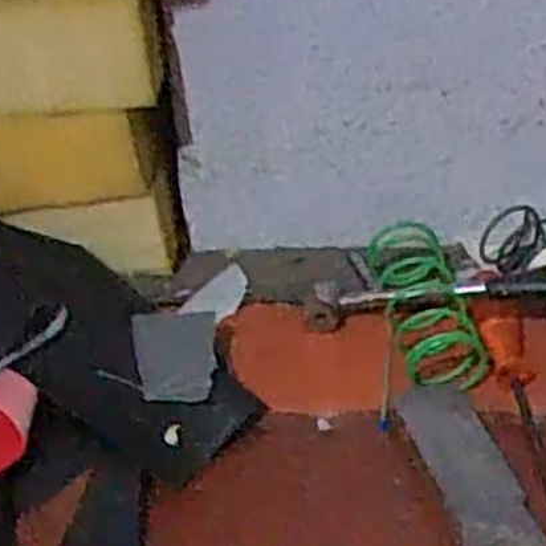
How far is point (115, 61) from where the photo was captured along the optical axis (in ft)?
2.37

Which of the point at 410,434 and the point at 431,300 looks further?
the point at 431,300

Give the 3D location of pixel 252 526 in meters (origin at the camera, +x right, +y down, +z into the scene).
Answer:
(-0.013, 0.154, 0.621)

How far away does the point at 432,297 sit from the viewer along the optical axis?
74.8 cm

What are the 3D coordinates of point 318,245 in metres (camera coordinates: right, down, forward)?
(0.038, -0.022, 0.852)

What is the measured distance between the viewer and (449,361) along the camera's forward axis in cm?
71.9

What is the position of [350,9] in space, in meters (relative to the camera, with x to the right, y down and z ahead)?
(0.056, -0.188, 0.759)

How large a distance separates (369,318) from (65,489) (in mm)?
255

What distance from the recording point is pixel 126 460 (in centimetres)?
65.3

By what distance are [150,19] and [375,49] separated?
163 millimetres

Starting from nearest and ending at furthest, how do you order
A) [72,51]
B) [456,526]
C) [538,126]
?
[456,526] → [72,51] → [538,126]

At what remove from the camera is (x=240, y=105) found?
79.6cm

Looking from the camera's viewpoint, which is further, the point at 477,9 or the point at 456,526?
the point at 477,9

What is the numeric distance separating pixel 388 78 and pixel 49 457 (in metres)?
0.37

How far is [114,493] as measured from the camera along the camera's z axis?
0.64 m

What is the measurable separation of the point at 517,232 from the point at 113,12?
1.131ft

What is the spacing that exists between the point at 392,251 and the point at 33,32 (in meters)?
0.30

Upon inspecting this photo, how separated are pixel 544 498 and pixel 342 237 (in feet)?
0.99

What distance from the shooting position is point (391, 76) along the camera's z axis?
0.78 m

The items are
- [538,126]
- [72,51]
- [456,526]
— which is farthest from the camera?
[538,126]

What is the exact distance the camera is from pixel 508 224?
0.81m

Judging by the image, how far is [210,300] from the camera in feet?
2.68

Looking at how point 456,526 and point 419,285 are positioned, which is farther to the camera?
point 419,285
